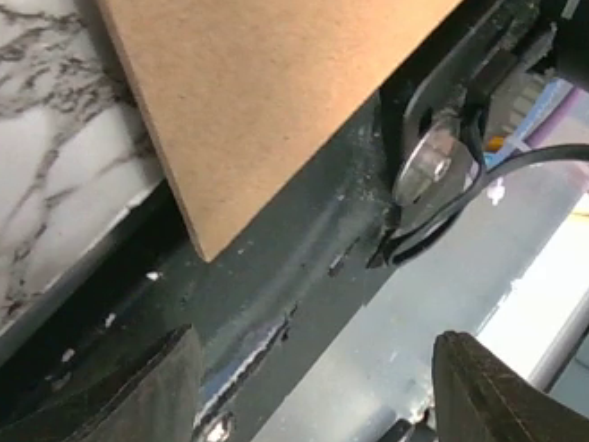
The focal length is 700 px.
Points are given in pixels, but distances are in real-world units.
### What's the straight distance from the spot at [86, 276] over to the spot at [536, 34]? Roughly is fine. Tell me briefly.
I'd say 15 centimeters.

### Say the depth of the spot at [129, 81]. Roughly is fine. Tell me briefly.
The spot at [129, 81] sits about 10 centimeters away.

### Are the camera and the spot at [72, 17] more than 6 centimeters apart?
Yes.

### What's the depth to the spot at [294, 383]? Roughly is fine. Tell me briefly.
Depth: 24 centimeters.

